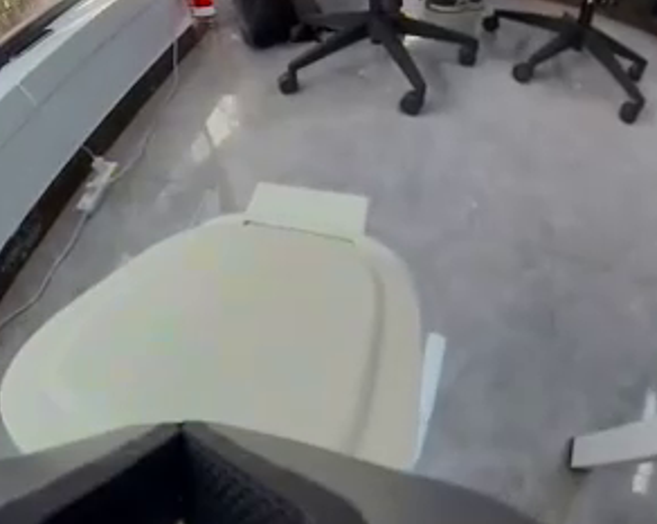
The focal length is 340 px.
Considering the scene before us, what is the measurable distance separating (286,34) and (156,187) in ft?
2.697

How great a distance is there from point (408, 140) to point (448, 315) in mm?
465

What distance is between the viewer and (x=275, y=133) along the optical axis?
913 mm

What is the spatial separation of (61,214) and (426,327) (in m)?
0.982

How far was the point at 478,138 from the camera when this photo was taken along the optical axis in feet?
2.965

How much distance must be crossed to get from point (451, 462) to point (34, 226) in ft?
3.620

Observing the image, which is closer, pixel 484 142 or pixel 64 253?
pixel 64 253

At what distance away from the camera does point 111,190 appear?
81.6 cm

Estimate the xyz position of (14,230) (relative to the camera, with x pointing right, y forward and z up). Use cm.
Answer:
(-80.9, 63.0, 8.3)

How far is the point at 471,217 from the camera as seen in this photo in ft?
2.545

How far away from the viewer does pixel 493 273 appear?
2.324 feet

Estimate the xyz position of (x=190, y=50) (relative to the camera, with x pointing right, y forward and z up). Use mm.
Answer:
(-520, 1215, 915)

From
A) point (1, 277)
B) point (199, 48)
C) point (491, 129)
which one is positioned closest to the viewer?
point (1, 277)

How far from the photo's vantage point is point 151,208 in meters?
0.782

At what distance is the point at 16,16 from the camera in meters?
0.682

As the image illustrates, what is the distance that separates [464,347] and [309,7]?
3.873 feet

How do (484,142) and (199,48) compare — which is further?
(199,48)

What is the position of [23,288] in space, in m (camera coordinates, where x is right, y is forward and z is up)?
(-0.780, 0.643, -0.083)

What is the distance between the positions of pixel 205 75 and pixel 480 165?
955 millimetres

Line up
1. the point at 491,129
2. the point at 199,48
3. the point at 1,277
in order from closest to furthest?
the point at 1,277 < the point at 491,129 < the point at 199,48

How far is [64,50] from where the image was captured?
63.8 cm

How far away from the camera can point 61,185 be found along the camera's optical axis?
2.493 feet

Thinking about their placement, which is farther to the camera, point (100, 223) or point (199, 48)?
point (199, 48)
